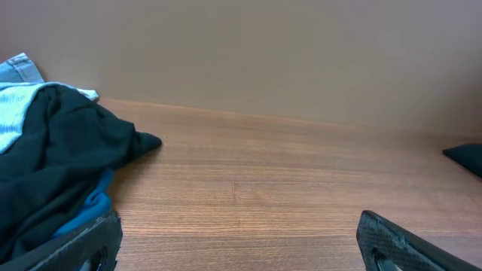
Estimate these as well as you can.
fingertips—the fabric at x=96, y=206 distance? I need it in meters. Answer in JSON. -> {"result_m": 0.238}
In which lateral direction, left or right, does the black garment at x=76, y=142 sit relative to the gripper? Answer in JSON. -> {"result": "left"}
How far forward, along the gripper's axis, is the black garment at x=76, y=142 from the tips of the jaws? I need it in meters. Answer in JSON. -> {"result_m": 0.192}
